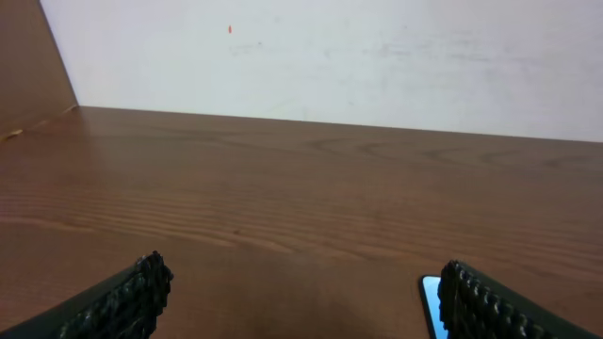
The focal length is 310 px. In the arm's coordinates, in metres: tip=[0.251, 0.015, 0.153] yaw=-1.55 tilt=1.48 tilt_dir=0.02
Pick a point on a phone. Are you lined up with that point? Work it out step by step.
Phone: at (430, 281)
Going straight down, the gripper lands: below the image
Offset right in the image ≈ 0.126 m
Offset up in the image ≈ 0.129 m
Image right, in the arm's axes = (cos(yaw), sin(yaw)) = (cos(-1.55), sin(-1.55)) = (0.021, -1.000)
Image up, in the arm's axes = (-sin(yaw), cos(yaw)) = (1.000, 0.021)
Move = offset right · image right + offset up · image up = 0.126 · (0.021, -1.000) + 0.129 · (1.000, 0.021) = (0.132, -0.123) m
Target = tip + move = (0.251, 0.015) + (0.132, -0.123) = (0.383, -0.108) m
Length of the move = √(0.132² + (-0.123)²) = 0.180 m
Lined up (within 0.02 m)? 0.180 ≥ 0.02, so no
